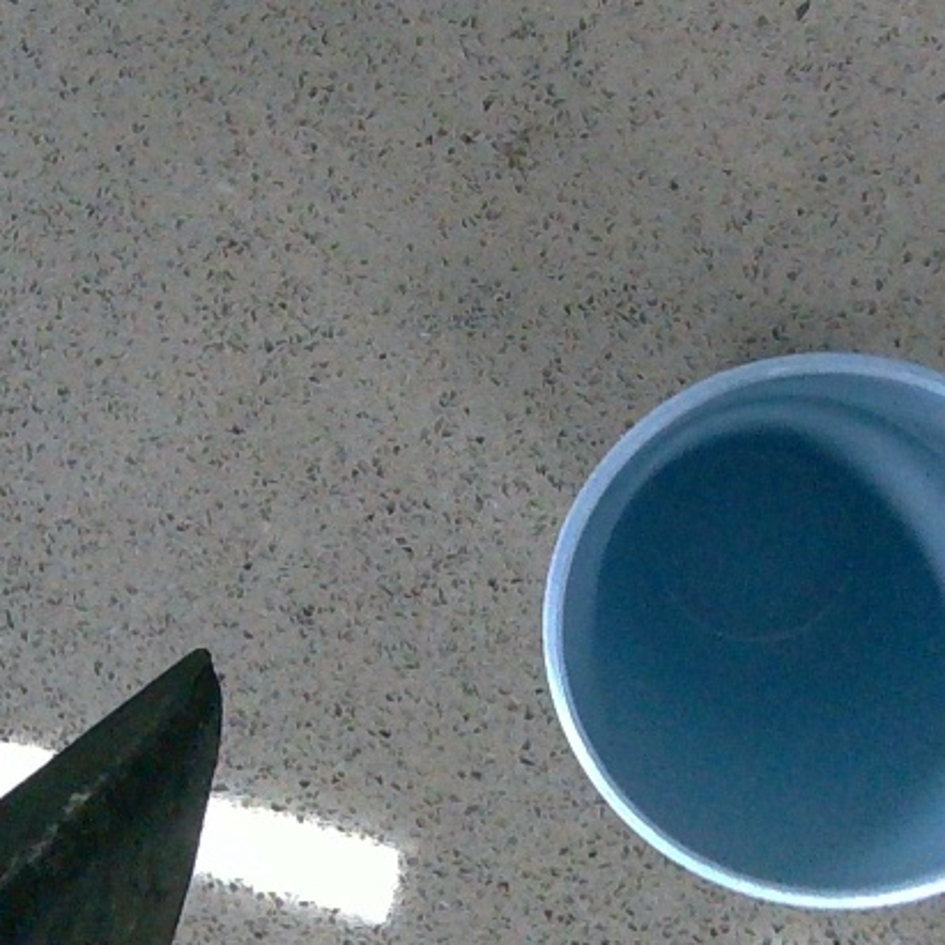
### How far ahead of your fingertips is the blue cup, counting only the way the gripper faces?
10.7 cm

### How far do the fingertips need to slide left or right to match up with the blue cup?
right: 6.3 cm

